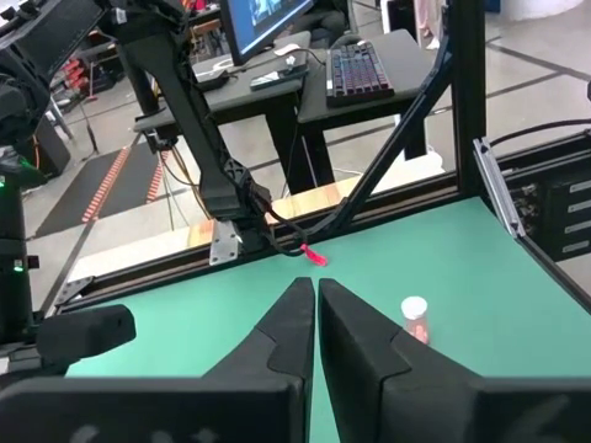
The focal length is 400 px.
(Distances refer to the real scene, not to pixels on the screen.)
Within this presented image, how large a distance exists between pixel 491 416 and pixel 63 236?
10.781 ft

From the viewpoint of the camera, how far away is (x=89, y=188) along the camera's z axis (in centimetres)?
344.4

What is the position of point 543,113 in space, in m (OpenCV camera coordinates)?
(1.469, -0.639, 2.412)

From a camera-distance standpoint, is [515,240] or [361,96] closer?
[515,240]

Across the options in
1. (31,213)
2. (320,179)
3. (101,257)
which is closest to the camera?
(101,257)

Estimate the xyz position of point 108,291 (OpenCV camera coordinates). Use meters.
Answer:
(-0.336, 0.125, 0.700)

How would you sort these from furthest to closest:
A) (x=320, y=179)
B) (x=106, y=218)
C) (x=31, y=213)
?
(x=31, y=213)
(x=106, y=218)
(x=320, y=179)

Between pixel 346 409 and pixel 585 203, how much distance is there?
2.507 feet

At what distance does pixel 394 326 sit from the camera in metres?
0.076

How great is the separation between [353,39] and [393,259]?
961mm

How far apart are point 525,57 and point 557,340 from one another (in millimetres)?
3363

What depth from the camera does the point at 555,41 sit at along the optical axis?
3.194 meters

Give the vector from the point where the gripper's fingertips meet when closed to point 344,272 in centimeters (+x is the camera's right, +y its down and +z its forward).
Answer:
(6.6, 5.6, 48.7)

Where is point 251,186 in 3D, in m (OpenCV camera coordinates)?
(-0.069, -0.055, 0.625)

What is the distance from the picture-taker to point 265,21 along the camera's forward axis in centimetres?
95.8

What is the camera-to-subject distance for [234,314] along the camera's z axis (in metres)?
0.587

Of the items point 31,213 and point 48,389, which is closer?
point 48,389

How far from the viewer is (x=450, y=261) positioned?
562 mm

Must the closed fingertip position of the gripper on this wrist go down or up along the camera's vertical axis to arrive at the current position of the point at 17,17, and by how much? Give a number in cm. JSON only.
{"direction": "up", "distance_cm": 18.6}

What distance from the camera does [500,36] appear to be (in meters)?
3.605

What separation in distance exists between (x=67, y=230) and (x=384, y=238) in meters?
2.922

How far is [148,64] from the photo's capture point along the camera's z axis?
0.472 m

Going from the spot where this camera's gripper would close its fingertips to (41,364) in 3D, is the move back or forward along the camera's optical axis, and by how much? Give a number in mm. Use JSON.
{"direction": "forward", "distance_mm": 128}

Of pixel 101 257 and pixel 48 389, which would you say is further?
pixel 101 257

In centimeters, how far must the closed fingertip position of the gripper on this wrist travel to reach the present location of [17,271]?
25.8

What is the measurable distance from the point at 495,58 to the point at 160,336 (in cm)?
353.0

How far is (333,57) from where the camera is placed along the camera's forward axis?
3.925 ft
